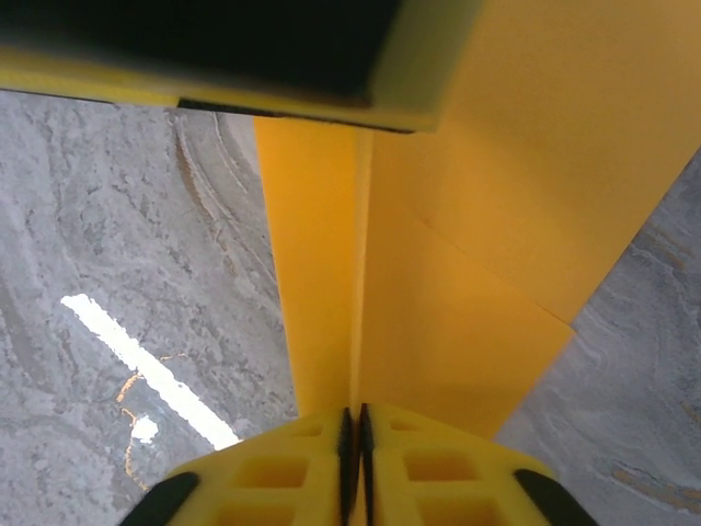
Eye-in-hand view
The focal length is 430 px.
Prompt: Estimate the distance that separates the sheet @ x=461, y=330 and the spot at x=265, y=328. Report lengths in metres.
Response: 0.047 metres

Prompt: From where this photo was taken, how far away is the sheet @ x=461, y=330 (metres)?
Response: 0.102 metres

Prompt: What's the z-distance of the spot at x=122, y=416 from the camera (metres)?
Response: 0.106 metres

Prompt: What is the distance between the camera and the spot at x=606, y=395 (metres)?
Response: 0.100 metres

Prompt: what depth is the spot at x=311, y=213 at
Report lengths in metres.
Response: 0.106 metres

